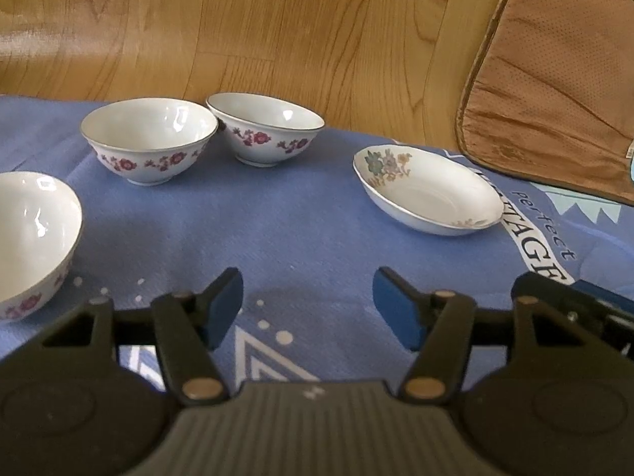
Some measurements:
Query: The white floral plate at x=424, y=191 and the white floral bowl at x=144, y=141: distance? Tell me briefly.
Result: Just about 0.219 m.
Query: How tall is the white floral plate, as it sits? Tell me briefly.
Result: I'd say 0.019 m.
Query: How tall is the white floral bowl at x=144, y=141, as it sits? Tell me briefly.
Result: I'd say 0.036 m.
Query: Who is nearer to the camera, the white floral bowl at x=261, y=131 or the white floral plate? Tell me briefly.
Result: Should be the white floral bowl.
